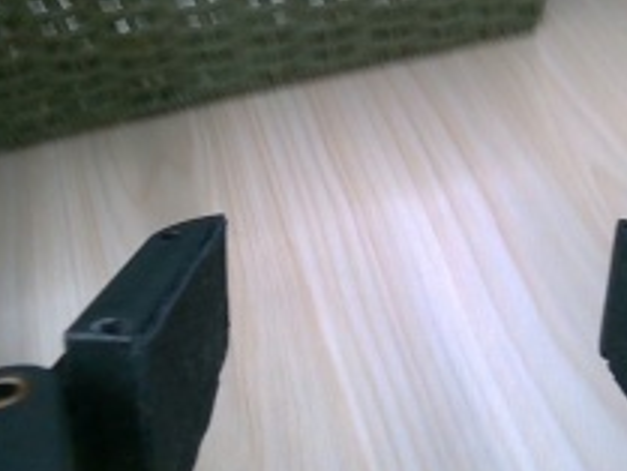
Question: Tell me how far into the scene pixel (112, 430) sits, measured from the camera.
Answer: around 6.7 cm

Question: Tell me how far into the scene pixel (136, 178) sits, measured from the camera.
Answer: around 27.5 cm

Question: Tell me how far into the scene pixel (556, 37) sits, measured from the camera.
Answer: around 31.0 cm

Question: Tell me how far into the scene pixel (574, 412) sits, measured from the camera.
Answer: around 20.8 cm

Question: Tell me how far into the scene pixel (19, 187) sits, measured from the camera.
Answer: around 27.7 cm

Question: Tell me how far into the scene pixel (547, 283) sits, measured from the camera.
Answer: around 23.5 cm

